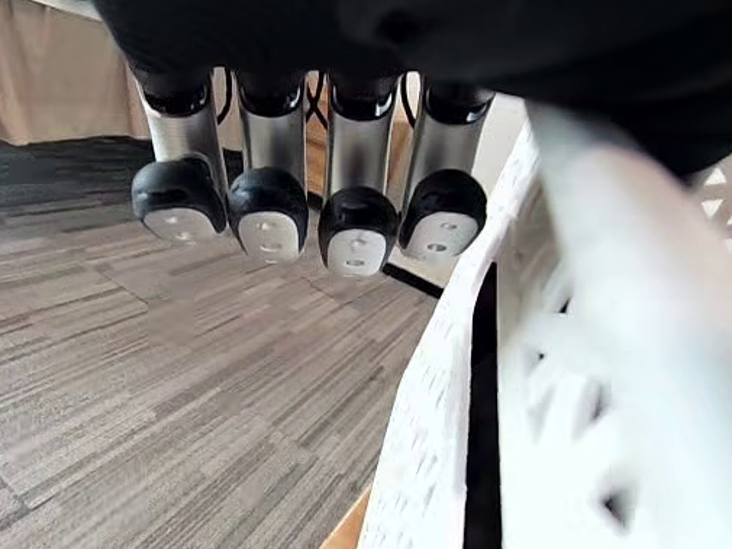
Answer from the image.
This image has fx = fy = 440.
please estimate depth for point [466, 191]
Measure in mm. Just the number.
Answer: 104
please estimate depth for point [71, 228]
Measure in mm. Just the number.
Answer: 1144
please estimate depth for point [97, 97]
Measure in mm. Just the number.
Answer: 1076
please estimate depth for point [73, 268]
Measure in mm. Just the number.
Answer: 988
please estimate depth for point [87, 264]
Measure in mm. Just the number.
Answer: 1018
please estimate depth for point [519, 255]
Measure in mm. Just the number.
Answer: 96
